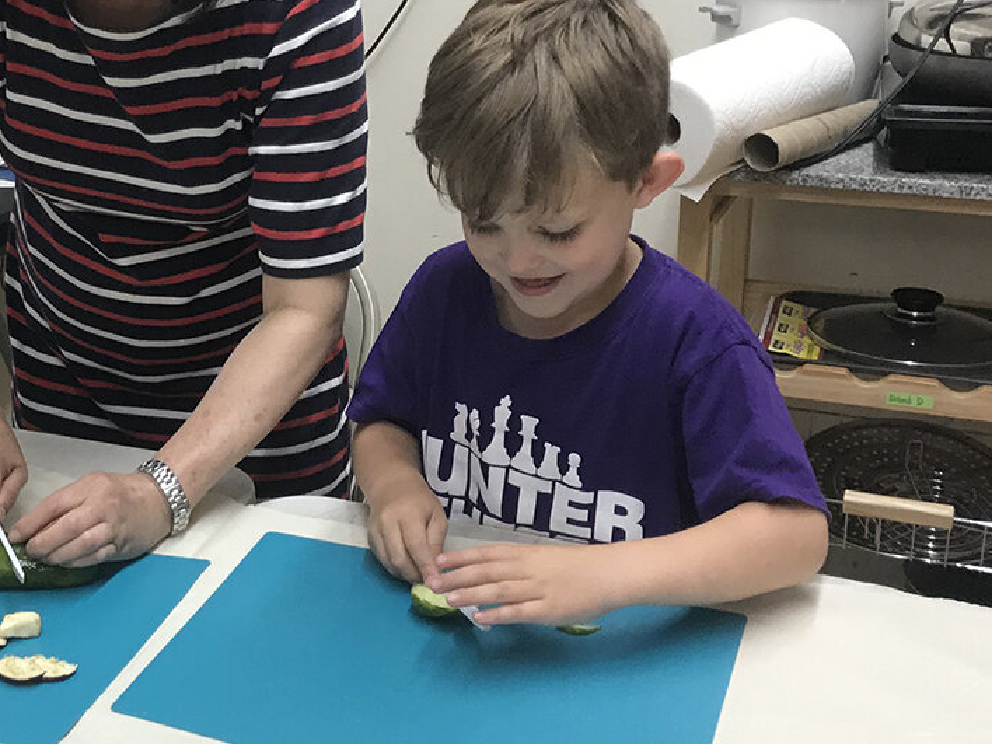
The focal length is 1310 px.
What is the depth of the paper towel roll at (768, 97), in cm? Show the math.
Edge pixels: (671, 146), (840, 38)
Actual size: about 25.6 cm
Size in the image = sqrt((840 - 671)^2 + (146 - 38)^2) = 201 px
Depth = focal length * actual size / size in the image = 1310 * 25.6 / 201 = 166.8 cm
